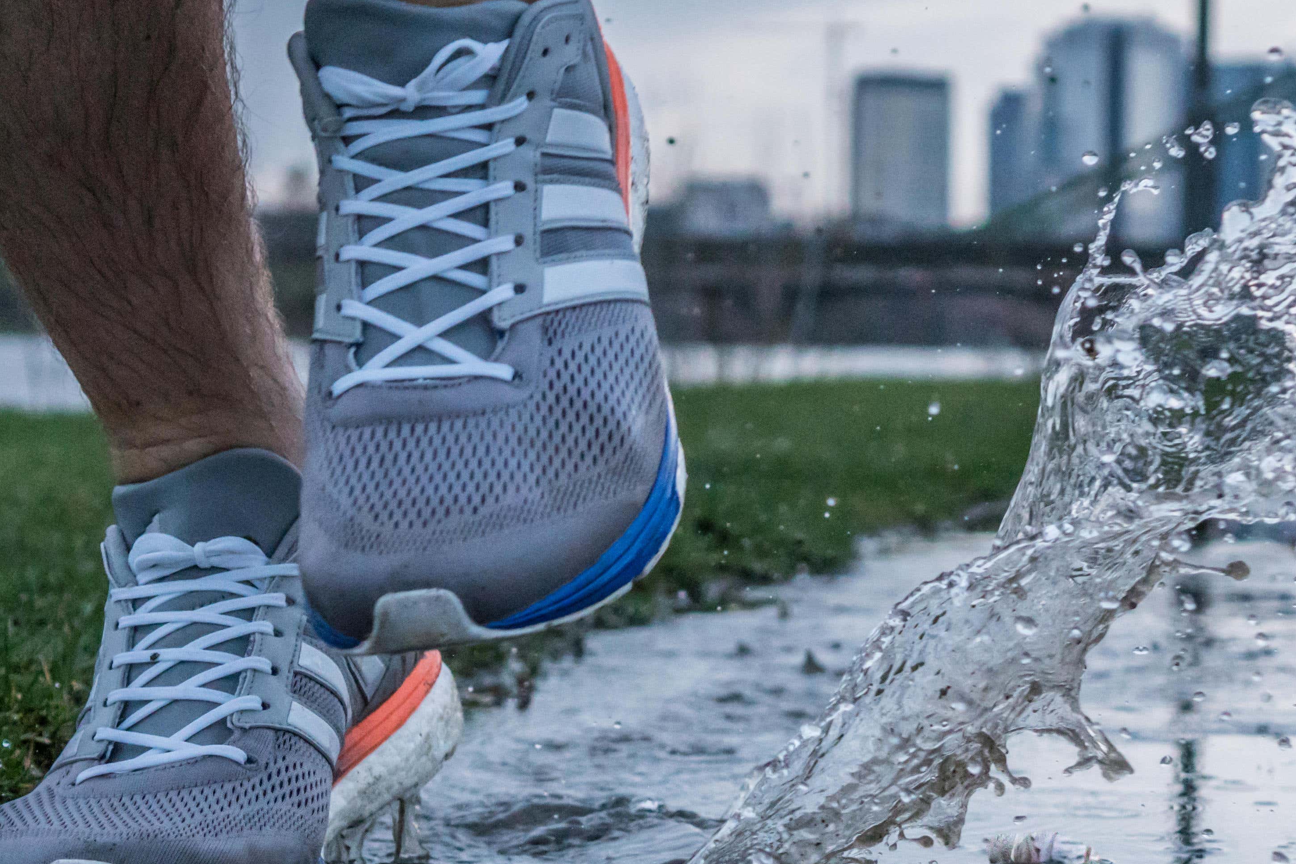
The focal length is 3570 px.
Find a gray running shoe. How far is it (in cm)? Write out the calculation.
Location: (477, 325)
Endpoints: (466, 8), (488, 636)
Apparent size = sqrt((488 - 466)^2 + (636 - 8)^2) = 628 px
True size: about 20.3 cm
Depth = focal length * true size / apparent size = 3570 * 20.3 / 628 = 115.4 cm
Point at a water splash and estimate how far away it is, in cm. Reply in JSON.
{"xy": [1124, 486], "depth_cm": 134.1}
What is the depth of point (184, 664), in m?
1.22
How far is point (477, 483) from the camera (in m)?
1.12
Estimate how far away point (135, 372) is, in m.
1.25
